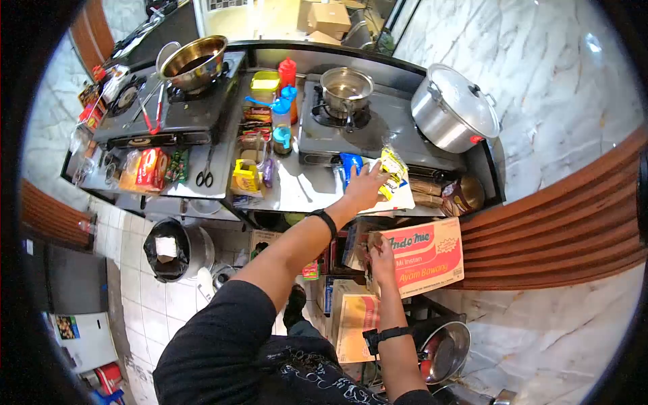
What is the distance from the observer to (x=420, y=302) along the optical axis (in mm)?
1140

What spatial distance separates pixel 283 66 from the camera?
612 millimetres

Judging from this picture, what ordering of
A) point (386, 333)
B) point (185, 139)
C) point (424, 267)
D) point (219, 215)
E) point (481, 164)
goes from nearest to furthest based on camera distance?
point (386, 333), point (185, 139), point (424, 267), point (481, 164), point (219, 215)

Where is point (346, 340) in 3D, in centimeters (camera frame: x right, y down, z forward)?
(3.9, 58.9, 70.2)

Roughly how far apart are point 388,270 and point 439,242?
11.02 inches

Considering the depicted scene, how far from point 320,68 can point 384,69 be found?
1.055 feet

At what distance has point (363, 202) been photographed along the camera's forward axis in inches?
20.12

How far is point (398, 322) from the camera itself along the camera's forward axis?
0.414 m

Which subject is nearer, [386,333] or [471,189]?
[386,333]

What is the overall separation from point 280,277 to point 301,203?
431 mm

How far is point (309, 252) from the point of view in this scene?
0.359 meters

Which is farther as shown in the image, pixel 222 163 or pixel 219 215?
pixel 219 215

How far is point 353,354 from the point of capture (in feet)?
2.256

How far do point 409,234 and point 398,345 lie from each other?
0.365 meters

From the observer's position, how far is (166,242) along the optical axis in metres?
0.690

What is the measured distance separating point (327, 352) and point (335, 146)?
0.680m

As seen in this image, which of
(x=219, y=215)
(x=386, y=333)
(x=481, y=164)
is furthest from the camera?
(x=219, y=215)

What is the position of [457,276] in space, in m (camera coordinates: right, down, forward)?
(0.438, 0.292, 0.624)

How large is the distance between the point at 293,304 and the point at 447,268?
0.923 meters

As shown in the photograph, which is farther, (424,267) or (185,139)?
(424,267)

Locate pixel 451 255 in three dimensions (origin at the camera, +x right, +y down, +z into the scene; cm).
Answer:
(41.2, 21.2, 64.8)

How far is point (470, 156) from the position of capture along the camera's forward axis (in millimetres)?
745

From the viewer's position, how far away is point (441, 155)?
2.533 ft
